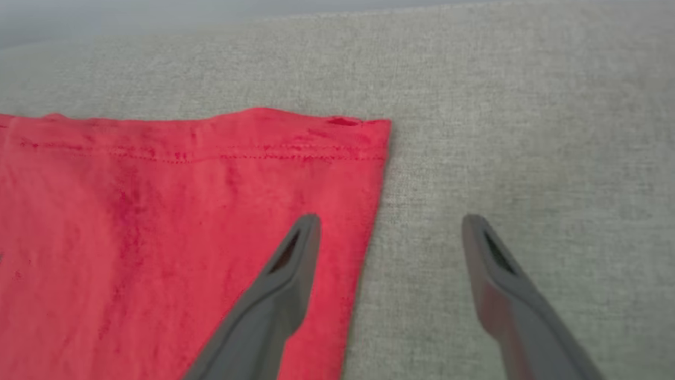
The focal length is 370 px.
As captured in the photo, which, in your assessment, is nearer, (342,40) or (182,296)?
(182,296)

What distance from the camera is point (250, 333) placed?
74 mm

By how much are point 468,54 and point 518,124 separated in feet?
0.156

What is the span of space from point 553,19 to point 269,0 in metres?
0.271

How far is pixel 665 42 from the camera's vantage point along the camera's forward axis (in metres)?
0.157

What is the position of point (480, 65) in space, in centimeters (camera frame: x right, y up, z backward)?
(7.2, 6.3, -17.8)

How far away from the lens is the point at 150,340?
0.176 metres

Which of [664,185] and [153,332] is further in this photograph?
[153,332]

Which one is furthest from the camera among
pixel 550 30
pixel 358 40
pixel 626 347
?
pixel 358 40

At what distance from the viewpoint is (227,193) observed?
18.9 cm

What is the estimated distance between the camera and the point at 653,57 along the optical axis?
0.511ft

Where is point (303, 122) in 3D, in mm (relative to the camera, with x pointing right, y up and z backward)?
(-17, 35, -192)

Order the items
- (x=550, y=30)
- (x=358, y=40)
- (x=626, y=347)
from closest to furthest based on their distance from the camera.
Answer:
(x=626, y=347)
(x=550, y=30)
(x=358, y=40)

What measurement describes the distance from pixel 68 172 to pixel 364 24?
188 millimetres

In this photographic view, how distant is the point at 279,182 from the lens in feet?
0.601

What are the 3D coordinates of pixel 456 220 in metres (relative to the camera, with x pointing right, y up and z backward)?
(0.052, -0.013, -0.154)

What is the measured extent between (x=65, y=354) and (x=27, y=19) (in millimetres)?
444

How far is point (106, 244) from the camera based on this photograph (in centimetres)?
19.9

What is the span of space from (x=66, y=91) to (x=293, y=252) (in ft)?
0.796

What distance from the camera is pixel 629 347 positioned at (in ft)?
0.395

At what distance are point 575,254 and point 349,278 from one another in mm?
95

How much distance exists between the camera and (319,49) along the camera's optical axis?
21.1cm

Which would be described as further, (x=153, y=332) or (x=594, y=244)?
(x=153, y=332)
